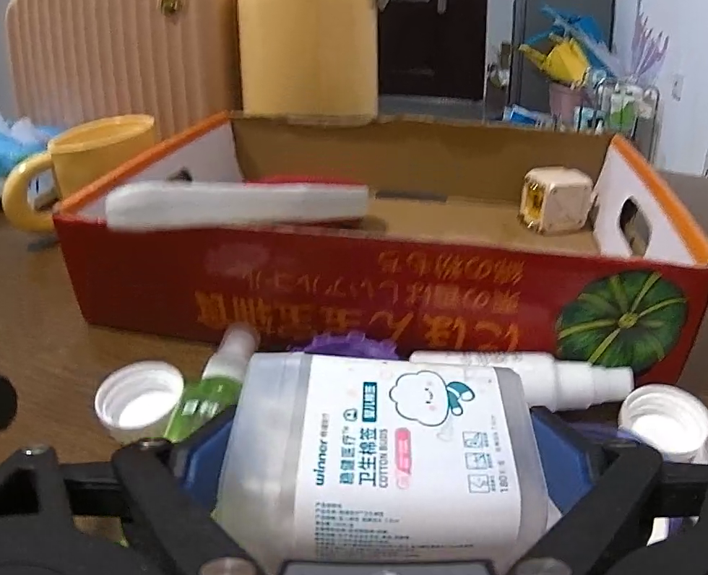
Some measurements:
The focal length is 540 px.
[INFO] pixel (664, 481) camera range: 8.0 centimetres
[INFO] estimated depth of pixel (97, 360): 26.1 centimetres
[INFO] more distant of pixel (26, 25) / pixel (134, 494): Pixel (26, 25)
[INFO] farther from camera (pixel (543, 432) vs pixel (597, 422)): Pixel (597, 422)
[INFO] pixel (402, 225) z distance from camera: 39.2 centimetres
